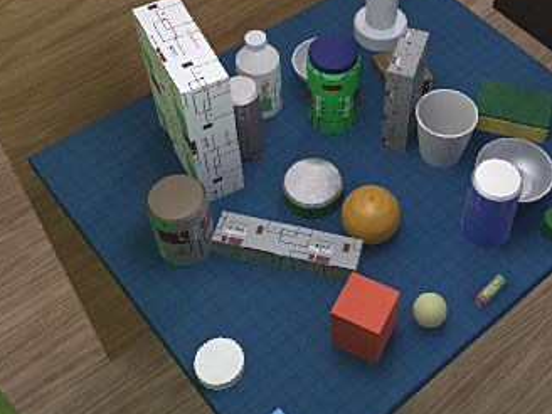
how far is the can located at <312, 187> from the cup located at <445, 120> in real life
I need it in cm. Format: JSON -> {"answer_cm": 22.8}
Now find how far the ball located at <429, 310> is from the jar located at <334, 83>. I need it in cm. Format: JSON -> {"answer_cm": 33.4}
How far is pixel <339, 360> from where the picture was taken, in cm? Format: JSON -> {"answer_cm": 101.8}
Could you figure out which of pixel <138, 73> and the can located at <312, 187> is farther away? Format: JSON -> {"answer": "pixel <138, 73>"}
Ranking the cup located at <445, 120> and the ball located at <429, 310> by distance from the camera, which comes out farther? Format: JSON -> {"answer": "cup"}
